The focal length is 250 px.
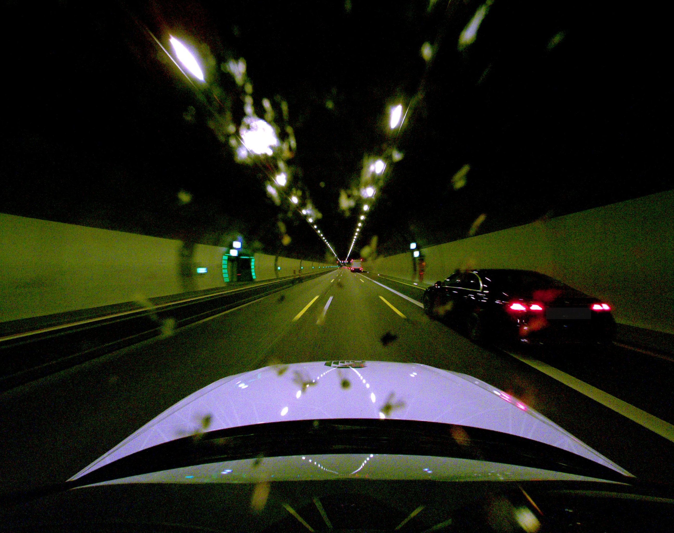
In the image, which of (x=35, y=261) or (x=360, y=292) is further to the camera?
(x=360, y=292)

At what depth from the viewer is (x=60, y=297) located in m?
8.60

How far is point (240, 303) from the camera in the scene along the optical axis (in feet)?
34.3

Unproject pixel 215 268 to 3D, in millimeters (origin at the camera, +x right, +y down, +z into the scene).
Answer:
(-9533, 244, 19106)

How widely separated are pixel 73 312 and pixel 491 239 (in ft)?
54.7

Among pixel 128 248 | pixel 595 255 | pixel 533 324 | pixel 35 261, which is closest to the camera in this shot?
pixel 533 324

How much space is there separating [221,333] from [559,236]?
1040cm

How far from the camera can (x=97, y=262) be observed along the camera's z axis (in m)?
10.0

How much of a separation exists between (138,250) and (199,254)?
489cm

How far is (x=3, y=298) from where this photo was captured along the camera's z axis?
23.6ft

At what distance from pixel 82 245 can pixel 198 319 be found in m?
6.16

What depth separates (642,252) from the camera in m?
5.93

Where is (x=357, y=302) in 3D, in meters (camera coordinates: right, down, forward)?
(0.70, 1.58, 10.84)

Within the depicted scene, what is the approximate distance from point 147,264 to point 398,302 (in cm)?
1228

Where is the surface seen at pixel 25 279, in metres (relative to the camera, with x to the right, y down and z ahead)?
(-9.71, 0.45, 7.75)

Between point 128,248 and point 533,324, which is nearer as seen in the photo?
point 533,324

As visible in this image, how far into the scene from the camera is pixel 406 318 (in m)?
7.38

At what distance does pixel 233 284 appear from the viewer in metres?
21.5

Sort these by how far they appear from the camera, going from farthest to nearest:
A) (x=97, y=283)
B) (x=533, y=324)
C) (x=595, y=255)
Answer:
(x=97, y=283)
(x=595, y=255)
(x=533, y=324)

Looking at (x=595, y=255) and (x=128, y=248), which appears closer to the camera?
(x=595, y=255)

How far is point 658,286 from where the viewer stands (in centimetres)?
562

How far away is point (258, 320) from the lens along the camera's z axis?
24.3 ft

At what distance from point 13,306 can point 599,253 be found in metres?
16.7
